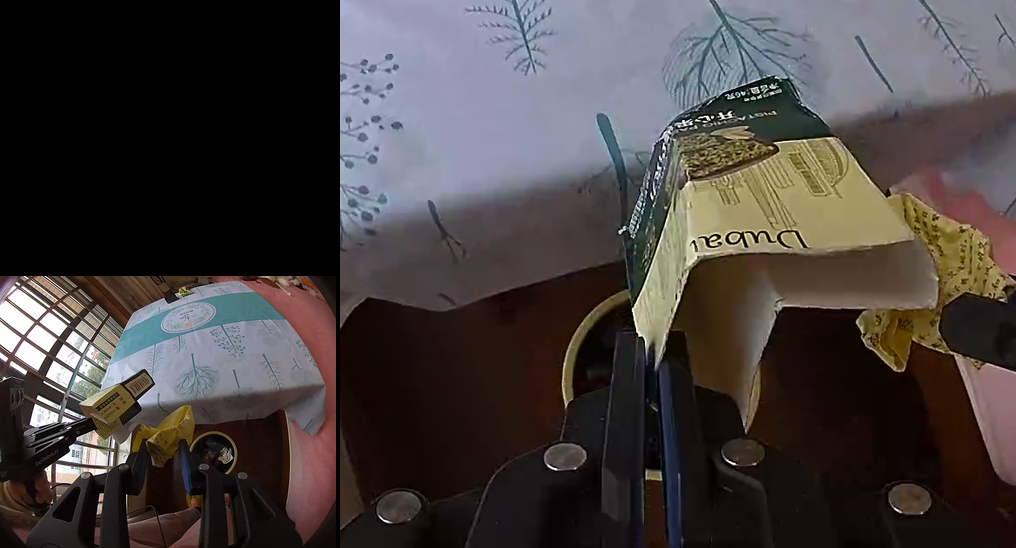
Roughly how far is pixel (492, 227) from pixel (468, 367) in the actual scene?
around 68.4 centimeters
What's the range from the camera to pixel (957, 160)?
around 48.4 centimeters
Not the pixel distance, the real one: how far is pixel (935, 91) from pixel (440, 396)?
around 85.1 centimeters
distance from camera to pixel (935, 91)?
around 31.3 centimeters
